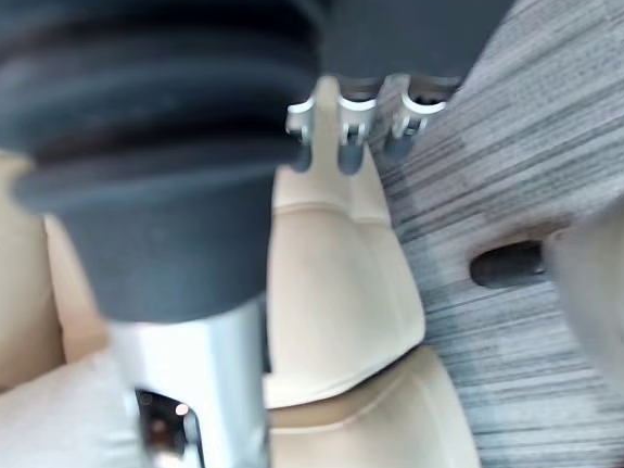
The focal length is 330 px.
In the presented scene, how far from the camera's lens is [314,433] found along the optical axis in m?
0.300

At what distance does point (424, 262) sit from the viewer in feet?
2.012

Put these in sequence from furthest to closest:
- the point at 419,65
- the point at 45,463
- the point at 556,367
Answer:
the point at 556,367, the point at 45,463, the point at 419,65

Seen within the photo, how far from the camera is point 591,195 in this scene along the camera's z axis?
0.485 metres

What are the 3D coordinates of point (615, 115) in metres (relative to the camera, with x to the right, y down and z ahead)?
(0.430, -0.167, 0.477)

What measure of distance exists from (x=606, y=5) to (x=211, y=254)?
71.0 centimetres

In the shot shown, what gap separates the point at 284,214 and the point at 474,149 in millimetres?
390

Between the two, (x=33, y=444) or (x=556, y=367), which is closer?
(x=33, y=444)

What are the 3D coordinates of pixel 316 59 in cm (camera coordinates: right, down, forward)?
(0.1, -3.3, 6.3)

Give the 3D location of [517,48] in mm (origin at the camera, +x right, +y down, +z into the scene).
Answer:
(333, -302, 552)

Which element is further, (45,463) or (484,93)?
(484,93)

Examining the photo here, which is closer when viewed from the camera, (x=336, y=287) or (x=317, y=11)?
(x=317, y=11)

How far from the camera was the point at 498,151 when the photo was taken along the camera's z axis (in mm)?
555

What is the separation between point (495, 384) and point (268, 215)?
0.623 m

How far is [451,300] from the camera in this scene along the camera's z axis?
1.917ft

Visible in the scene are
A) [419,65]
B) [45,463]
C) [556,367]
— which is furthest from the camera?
[556,367]

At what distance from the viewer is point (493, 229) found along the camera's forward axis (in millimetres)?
555

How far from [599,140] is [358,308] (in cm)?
43.6

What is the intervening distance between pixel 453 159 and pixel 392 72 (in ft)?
1.828

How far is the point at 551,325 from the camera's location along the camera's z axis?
50.6 centimetres

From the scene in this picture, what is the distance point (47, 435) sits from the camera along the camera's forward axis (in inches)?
13.93

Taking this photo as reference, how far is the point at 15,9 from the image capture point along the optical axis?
0.037 meters

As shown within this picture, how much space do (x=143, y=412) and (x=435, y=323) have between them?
62.0 centimetres
